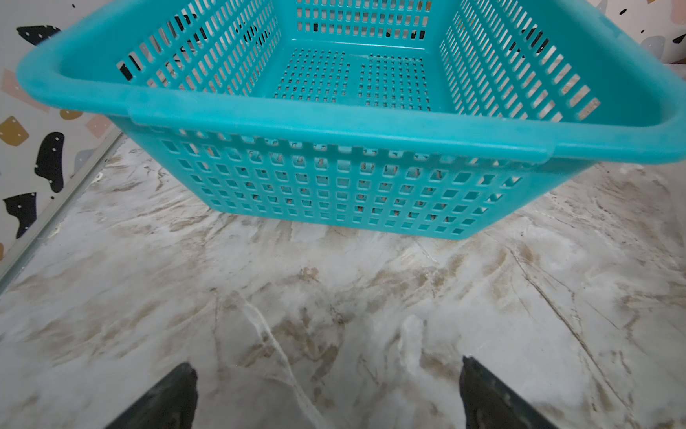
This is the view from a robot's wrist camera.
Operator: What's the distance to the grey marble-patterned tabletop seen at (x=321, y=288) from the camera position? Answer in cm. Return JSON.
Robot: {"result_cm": 16.0}
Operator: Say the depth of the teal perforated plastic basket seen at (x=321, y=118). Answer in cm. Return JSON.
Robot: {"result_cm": 8.5}
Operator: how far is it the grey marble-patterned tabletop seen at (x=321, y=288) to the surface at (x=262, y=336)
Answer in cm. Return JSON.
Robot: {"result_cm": 4.2}
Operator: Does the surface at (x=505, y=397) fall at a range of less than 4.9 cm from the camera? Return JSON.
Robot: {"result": false}
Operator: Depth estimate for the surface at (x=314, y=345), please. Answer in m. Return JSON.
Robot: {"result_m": 0.141}
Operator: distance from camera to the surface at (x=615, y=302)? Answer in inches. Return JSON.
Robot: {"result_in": 6.7}
